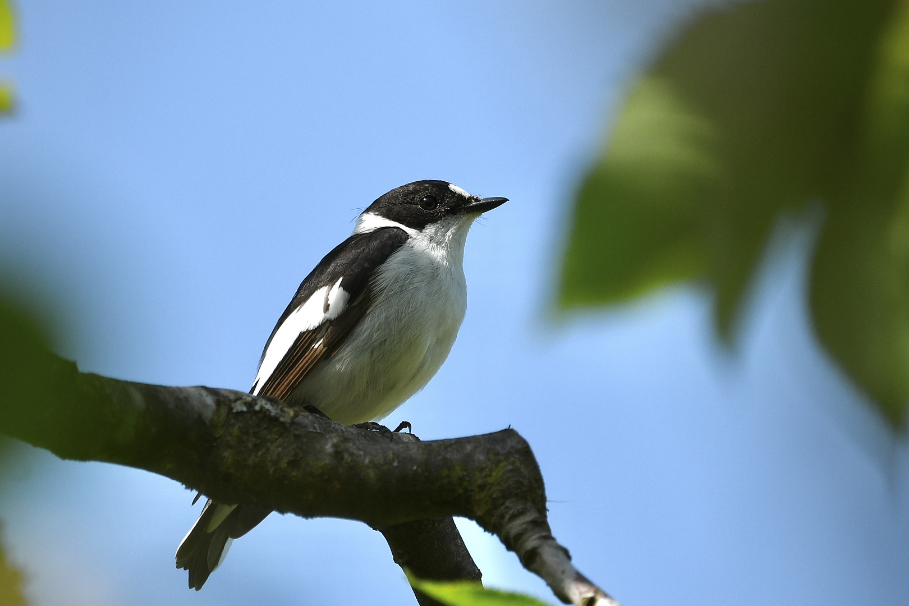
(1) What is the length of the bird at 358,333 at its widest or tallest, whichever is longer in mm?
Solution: 120 mm
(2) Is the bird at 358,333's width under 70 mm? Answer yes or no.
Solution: yes
